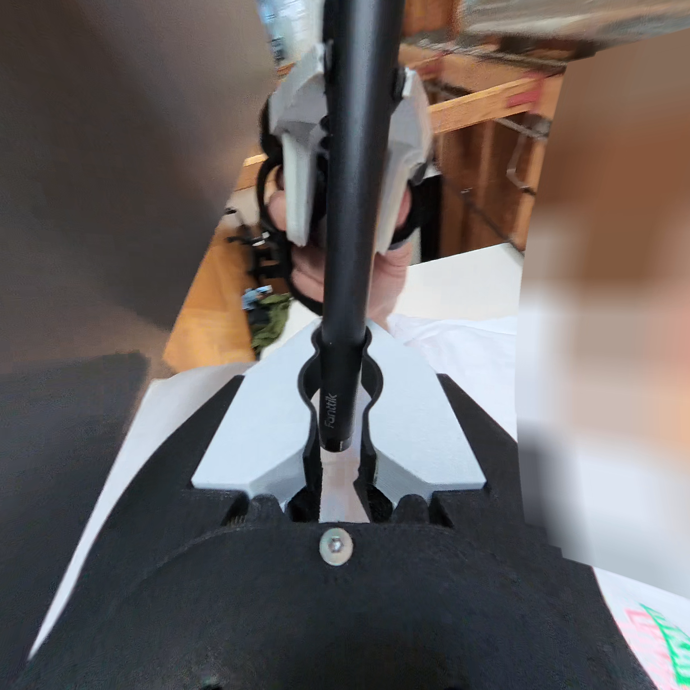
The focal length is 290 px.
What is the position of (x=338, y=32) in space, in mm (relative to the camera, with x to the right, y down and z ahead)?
(-2, -76, 70)

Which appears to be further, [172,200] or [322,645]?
[172,200]

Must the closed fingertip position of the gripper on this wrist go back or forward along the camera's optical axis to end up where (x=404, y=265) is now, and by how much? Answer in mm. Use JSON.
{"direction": "forward", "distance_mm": 93}

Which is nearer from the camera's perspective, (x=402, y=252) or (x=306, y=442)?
(x=306, y=442)

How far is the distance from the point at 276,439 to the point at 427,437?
3.8cm

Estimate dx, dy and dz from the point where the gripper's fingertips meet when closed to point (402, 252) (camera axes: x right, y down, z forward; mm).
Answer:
(45, -57, 70)

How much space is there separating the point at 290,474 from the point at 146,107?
172mm

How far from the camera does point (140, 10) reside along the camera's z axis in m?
0.145

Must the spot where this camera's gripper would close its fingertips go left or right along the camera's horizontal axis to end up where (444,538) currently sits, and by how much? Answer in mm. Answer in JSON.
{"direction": "right", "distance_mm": 18}

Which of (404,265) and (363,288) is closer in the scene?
(363,288)

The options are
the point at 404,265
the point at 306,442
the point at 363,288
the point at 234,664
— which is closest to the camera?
the point at 234,664

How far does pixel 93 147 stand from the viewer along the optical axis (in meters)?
0.097

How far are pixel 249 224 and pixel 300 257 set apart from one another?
12.012 ft

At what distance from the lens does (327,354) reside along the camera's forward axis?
114mm

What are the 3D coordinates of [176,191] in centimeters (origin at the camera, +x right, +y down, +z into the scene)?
(-8.2, -7.5, 14.1)

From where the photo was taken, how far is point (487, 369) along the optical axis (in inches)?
12.78

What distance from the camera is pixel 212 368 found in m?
0.363

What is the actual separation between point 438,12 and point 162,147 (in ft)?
21.795

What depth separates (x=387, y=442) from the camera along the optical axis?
0.072 metres

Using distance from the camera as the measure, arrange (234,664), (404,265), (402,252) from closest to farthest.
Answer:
1. (234,664)
2. (402,252)
3. (404,265)

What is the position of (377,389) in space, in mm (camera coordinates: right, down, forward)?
(10, 14, 92)

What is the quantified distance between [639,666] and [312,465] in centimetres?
6.2

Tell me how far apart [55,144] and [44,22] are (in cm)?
4.2

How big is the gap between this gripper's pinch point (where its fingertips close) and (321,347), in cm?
4.1

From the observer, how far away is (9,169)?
0.229 feet

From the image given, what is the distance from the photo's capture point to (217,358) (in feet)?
7.277

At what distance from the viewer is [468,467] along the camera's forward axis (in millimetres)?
67
